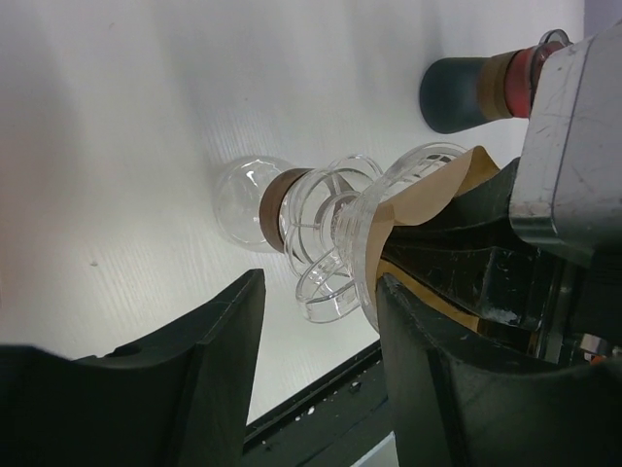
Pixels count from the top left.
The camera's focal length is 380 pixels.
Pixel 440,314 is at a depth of 10.0 cm.
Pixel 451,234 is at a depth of 15.1 cm.
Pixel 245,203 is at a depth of 35.4 cm.
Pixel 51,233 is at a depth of 27.5 cm.
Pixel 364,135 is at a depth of 41.8 cm.
